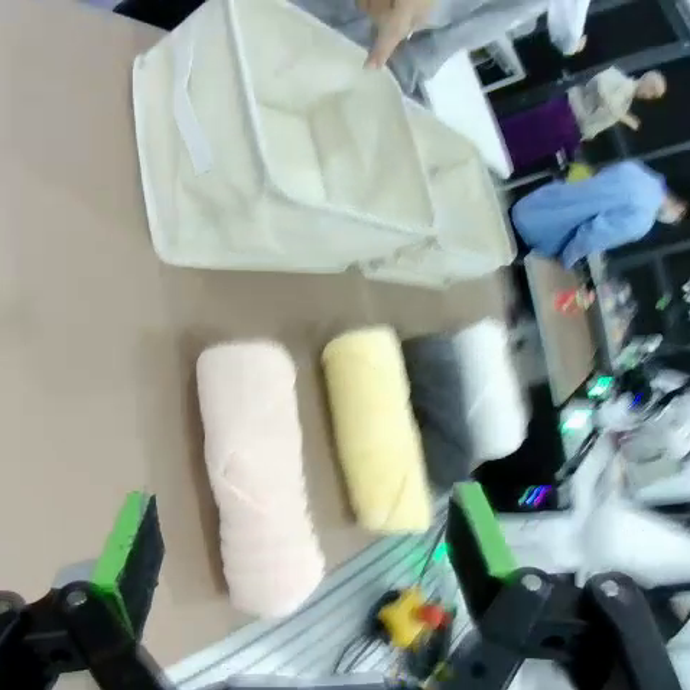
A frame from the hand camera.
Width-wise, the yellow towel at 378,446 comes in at 8.2 cm.
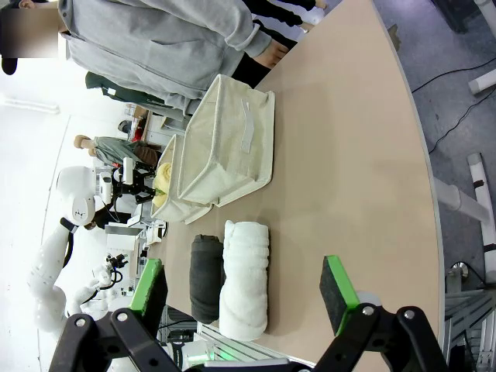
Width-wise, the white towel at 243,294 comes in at 7.3 cm.
